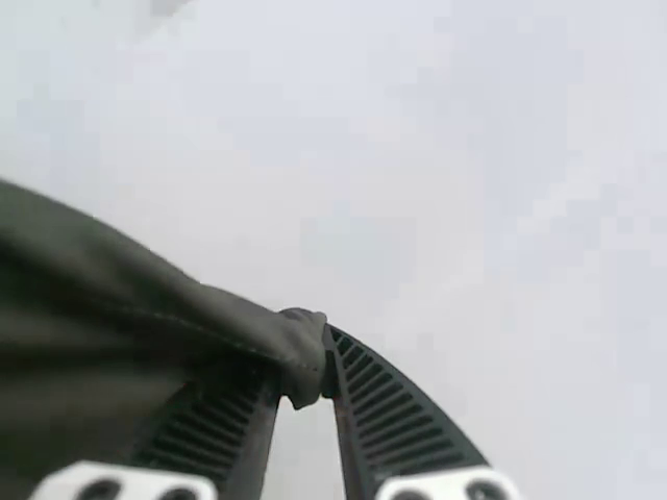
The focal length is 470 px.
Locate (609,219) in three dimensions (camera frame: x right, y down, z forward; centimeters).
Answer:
(23.1, -2.7, 41.2)

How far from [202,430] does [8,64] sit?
0.501m

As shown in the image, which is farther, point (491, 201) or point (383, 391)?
point (491, 201)

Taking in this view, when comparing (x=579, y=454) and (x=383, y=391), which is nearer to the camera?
(x=383, y=391)

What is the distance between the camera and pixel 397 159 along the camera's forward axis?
1.386 feet

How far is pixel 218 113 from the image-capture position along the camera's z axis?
0.433 m

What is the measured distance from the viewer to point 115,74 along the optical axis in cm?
43.9

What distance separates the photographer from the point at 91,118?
44.7 centimetres

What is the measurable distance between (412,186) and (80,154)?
1.041 feet

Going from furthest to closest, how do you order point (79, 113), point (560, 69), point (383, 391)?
point (79, 113), point (560, 69), point (383, 391)

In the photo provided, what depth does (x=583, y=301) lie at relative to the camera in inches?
16.55

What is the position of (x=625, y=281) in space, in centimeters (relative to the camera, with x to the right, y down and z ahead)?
(24.8, 2.8, 41.6)

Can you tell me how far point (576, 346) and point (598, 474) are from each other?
0.125 meters

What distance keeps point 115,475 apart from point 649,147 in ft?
1.514

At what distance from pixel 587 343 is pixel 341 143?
0.286 metres

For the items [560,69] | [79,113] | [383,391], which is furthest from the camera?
[79,113]

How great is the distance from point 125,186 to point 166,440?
420 millimetres

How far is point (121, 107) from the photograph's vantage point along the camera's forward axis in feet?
1.454

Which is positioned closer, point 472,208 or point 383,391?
point 383,391

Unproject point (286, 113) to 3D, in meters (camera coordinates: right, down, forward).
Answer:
(-0.053, -0.125, 0.427)

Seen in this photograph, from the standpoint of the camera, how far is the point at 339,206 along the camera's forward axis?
0.433 m

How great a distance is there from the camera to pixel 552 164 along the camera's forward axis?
0.410m

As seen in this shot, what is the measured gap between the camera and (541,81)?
403 mm
